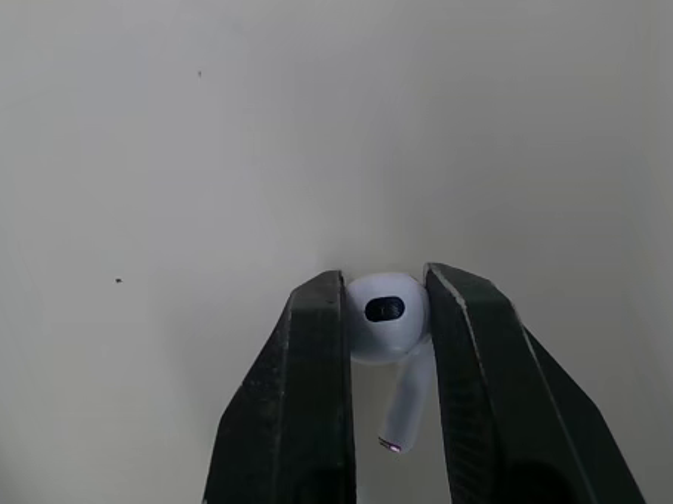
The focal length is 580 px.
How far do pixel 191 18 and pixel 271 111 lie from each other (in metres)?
0.022

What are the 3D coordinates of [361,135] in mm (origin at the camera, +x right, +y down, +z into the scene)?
(5, -21, 105)

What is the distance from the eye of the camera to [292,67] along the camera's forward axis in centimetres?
10.3

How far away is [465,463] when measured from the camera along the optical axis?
73mm

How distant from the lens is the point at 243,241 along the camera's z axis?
10.7 cm

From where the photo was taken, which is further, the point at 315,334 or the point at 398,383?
the point at 398,383

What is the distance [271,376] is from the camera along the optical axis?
0.072 metres

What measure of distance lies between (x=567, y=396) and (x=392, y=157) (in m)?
0.053

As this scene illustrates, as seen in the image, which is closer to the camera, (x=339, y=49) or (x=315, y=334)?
(x=315, y=334)

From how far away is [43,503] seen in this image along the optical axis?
11.2 cm

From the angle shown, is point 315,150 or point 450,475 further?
point 315,150

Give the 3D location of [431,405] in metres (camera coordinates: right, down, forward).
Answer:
(0.017, 0.027, 0.103)

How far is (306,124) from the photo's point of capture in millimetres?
104

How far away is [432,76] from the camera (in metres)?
0.103

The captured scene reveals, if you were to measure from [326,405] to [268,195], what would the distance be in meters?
0.050

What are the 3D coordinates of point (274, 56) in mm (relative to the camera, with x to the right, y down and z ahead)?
(-11, -35, 103)

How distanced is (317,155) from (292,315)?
37mm

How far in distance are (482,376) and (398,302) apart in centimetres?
2.7

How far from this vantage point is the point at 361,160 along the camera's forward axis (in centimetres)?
10.5

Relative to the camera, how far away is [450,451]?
8.0 centimetres
